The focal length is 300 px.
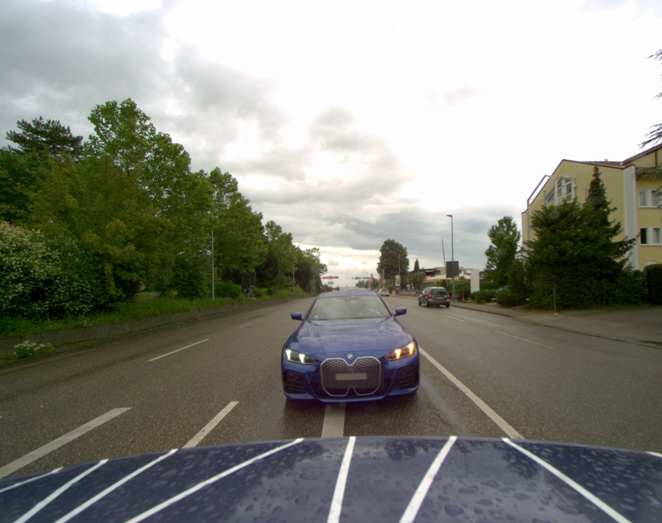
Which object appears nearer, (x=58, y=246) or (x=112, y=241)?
(x=58, y=246)

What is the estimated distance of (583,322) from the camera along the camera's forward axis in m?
11.8

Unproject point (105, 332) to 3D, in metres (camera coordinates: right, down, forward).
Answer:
(-7.96, 2.57, 11.07)

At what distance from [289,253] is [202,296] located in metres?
28.4

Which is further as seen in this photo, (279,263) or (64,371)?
(279,263)

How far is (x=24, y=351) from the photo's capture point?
7.96m

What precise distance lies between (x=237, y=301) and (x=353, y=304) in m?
20.6

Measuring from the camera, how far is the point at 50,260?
33.8ft

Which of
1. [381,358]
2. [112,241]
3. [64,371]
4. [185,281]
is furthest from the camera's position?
[185,281]

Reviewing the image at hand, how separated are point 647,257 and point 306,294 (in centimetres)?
5053

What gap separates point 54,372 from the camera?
23.7ft

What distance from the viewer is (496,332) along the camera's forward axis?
394 inches

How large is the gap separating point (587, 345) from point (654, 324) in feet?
18.1

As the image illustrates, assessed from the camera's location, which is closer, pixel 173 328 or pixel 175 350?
pixel 175 350

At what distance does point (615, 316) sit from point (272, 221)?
39.7 meters

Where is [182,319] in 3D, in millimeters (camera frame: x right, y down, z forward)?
(-7632, 3059, 15895)

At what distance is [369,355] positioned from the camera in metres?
3.48

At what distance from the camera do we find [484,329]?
1056 centimetres

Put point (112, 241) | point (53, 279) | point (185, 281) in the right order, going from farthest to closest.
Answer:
point (185, 281), point (112, 241), point (53, 279)

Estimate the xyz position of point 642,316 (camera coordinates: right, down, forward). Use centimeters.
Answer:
(1357, 235, 1175)

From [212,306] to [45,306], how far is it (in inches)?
400

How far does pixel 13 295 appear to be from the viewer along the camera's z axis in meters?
8.55

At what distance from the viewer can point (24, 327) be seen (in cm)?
874
